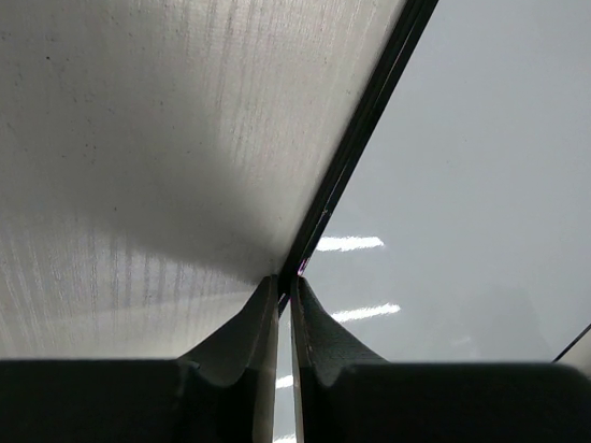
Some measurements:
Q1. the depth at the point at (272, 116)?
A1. 0.106 m

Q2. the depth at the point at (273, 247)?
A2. 0.135 m

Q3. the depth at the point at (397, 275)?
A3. 0.170 m

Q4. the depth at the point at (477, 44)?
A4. 0.118 m

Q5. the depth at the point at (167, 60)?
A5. 0.088 m

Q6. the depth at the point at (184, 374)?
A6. 0.032 m

